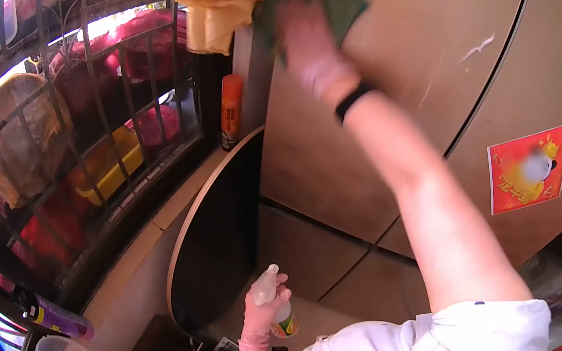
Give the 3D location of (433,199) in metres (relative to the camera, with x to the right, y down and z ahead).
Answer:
(0.160, 0.029, 0.215)

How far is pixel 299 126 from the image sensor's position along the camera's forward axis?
531 mm

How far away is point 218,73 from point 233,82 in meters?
0.07

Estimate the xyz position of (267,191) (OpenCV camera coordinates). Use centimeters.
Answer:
(-3.9, 4.8, 69.8)

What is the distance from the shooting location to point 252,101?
0.76m

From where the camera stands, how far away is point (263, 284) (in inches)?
16.70

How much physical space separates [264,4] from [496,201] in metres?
0.65

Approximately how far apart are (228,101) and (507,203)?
0.81 meters

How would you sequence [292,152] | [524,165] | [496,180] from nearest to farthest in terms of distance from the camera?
[524,165]
[496,180]
[292,152]

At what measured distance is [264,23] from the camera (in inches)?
14.66

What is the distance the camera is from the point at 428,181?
0.760 feet

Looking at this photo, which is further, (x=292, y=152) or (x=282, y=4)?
(x=292, y=152)

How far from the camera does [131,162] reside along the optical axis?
0.65 metres

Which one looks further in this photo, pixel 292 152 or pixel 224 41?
pixel 292 152

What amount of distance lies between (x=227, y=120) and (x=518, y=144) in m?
0.78

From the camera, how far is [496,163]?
0.33 m

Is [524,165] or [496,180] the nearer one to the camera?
[524,165]

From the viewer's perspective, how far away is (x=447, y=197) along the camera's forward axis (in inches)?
8.06

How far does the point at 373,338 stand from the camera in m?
0.23

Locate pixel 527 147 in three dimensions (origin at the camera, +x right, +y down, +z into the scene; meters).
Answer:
(0.468, -0.041, 0.268)

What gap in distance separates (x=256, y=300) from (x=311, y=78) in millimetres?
395

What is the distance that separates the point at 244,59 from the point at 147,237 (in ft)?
1.99

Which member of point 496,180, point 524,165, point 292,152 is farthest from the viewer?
point 292,152
